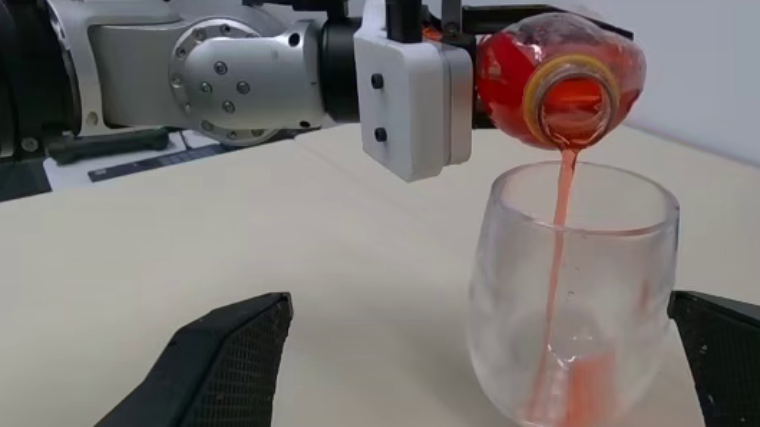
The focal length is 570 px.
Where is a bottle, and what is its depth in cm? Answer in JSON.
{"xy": [561, 80], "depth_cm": 18.7}
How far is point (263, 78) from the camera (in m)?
0.247
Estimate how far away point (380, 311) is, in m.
0.413
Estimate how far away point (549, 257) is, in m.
0.168
